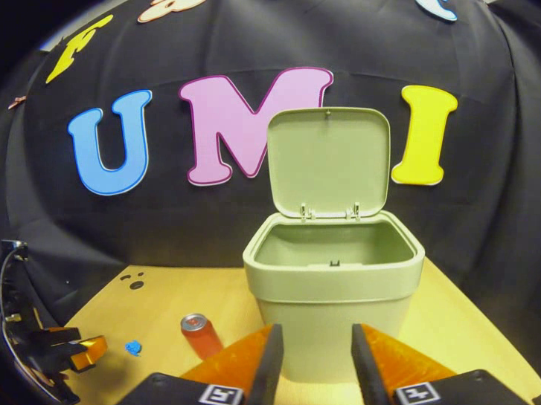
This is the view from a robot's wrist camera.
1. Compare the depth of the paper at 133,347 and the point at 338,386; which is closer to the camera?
The point at 338,386.
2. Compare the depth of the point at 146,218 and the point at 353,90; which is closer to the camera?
The point at 353,90.
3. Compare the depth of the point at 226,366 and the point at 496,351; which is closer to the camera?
The point at 226,366.
